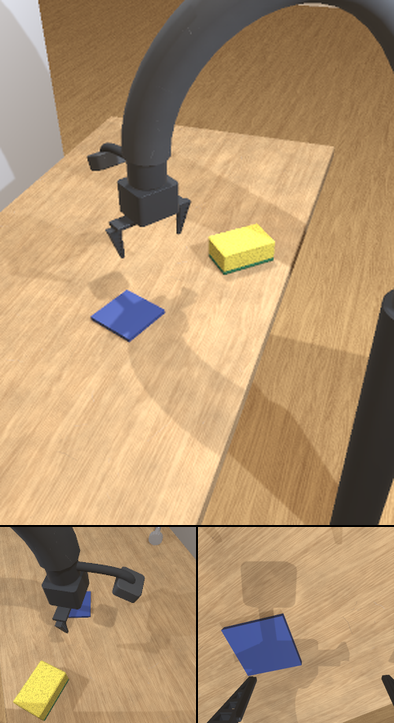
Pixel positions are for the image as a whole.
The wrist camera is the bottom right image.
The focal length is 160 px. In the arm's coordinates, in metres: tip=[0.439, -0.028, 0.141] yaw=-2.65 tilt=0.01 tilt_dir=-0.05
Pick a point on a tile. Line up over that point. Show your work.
Tile: at (263, 644)
Going straight down, the gripper lands at: (318, 623)
Offset right in the image ~ -0.068 m
Offset up in the image ~ -0.027 m
Image right, in the arm's axes = (cos(yaw), sin(yaw)) = (cos(-2.65), sin(-2.65)) = (-0.882, -0.472)
Image up, in the arm's axes = (-sin(yaw), cos(yaw)) = (0.472, -0.882)
Move = offset right * image right + offset up * image up = -0.068 * (-0.882, -0.472) + (-0.027) * (0.472, -0.882) = (0.047, 0.056) m
Goal = tip + move = (0.439, -0.028) + (0.047, 0.056) = (0.486, 0.028) m
Length of the move = sqrt(0.047**2 + 0.056**2) = 0.073 m
Lined up before moving (within 0.02 m)? 0.073 >= 0.02, so no
